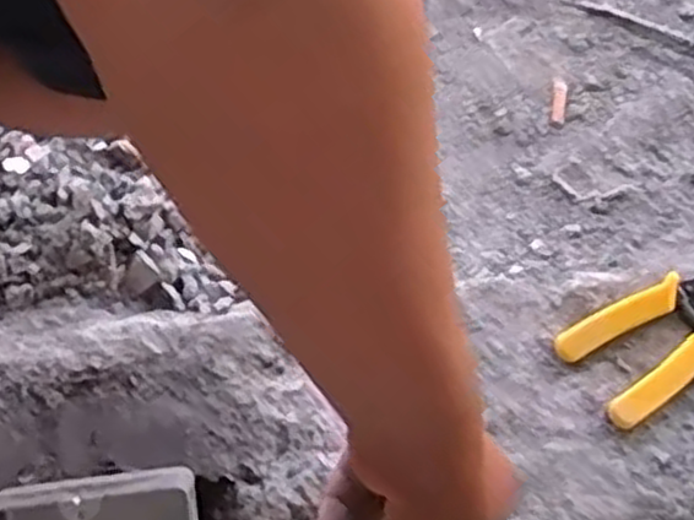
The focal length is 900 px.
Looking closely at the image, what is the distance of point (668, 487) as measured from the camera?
51.0 centimetres

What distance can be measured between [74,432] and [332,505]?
163 mm

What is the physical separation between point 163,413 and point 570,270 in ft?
0.87

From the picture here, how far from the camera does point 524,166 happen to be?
2.078 feet

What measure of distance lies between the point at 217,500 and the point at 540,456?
0.599 ft

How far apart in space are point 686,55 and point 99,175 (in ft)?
1.43

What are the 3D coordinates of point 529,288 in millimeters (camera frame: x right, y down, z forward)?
(114, 18, 568)

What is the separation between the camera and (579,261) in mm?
581

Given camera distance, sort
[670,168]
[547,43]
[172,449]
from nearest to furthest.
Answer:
[172,449], [670,168], [547,43]

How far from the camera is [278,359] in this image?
53.6 cm

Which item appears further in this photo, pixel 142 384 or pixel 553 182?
pixel 553 182

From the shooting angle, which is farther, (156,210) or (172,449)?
(156,210)

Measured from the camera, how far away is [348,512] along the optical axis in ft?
1.47

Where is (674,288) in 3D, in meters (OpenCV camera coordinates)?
(0.200, 0.017, 0.557)

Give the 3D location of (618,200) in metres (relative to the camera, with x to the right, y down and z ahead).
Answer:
(0.181, -0.040, 0.606)

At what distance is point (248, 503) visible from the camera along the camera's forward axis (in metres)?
0.50

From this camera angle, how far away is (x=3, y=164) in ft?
1.94

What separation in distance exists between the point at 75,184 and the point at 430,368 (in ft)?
1.15

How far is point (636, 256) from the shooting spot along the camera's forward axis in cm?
57.8

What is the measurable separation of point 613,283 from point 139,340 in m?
0.29

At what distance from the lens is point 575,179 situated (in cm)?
62.0

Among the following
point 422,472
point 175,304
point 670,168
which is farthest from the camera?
point 670,168

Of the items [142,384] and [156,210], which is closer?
[142,384]
